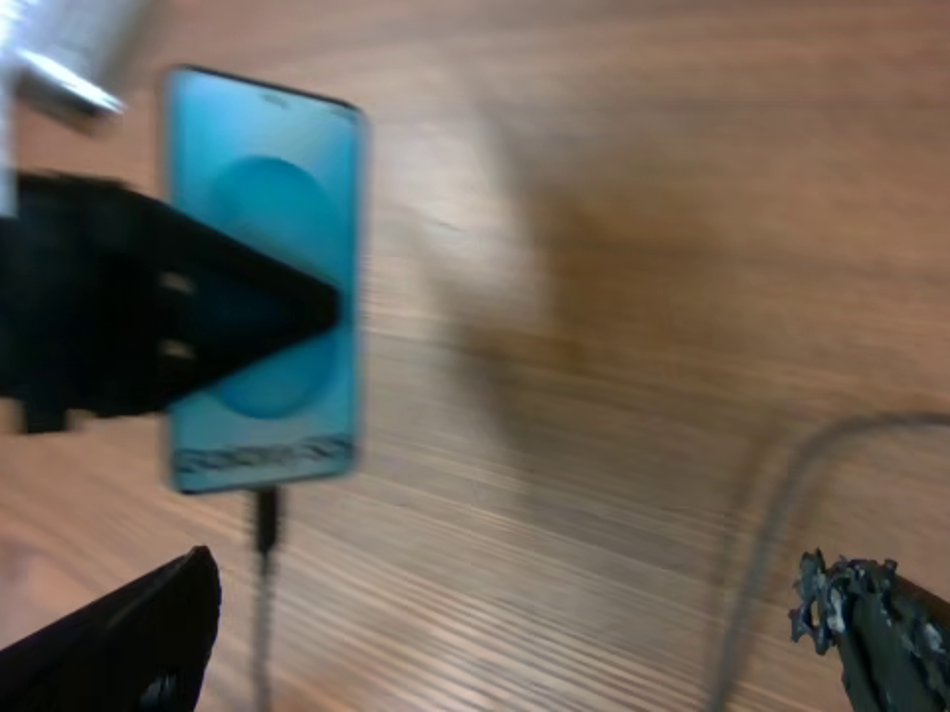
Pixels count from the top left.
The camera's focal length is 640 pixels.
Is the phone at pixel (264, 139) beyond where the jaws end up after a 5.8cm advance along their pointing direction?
yes
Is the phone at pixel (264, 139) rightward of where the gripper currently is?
no
